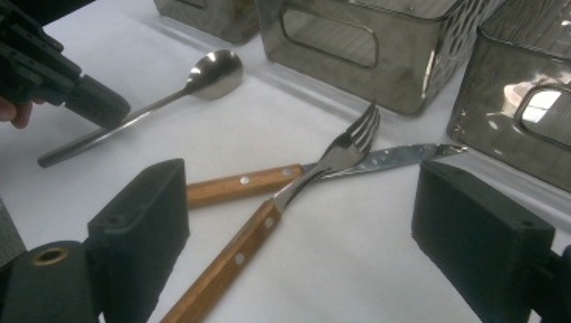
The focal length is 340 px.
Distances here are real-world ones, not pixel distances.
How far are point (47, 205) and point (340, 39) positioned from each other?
0.244 metres

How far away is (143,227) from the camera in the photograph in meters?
0.069

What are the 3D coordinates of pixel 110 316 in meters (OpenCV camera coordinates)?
(-0.036, 0.032, 0.068)

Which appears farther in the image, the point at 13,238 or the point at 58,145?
the point at 13,238

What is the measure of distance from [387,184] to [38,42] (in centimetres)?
26.1

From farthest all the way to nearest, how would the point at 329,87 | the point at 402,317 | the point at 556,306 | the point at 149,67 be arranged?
1. the point at 149,67
2. the point at 329,87
3. the point at 402,317
4. the point at 556,306

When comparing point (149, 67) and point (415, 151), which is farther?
point (149, 67)

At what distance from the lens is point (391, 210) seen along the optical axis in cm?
20.2

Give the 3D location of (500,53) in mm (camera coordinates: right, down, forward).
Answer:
(104, -53, 168)

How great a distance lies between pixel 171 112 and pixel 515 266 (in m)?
0.266

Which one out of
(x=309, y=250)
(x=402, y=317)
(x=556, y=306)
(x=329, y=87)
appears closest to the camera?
(x=556, y=306)

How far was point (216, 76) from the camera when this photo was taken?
0.282m

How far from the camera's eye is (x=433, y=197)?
0.093 m

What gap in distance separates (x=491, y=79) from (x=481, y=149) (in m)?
0.051

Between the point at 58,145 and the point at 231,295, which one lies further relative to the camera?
the point at 58,145

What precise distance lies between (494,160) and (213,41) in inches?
10.74

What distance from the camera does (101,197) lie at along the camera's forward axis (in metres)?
0.235

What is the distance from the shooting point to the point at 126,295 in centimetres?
6.7

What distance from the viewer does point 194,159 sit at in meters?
0.247

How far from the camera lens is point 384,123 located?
0.245 metres

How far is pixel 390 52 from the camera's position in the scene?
212 mm

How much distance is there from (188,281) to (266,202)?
63 millimetres

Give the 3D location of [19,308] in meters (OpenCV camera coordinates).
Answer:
(-0.040, 0.022, 0.049)
